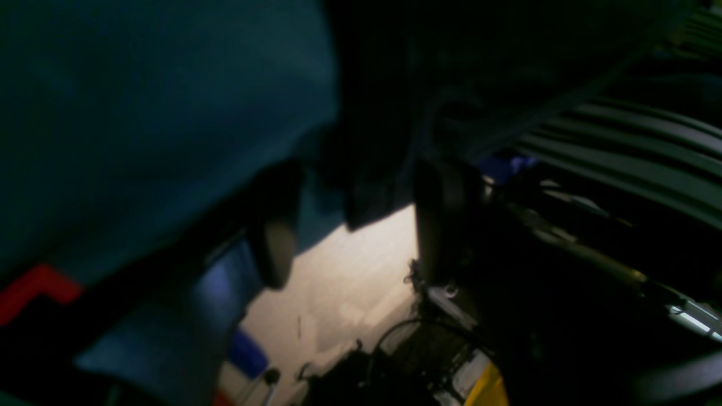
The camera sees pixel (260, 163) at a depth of 9.9 cm.
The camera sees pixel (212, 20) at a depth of 7.5 cm.
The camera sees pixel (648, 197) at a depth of 28.8 cm.
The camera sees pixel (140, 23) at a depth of 6.8 cm.
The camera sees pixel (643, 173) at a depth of 28.1 cm.
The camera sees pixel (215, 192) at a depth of 9.5 cm.
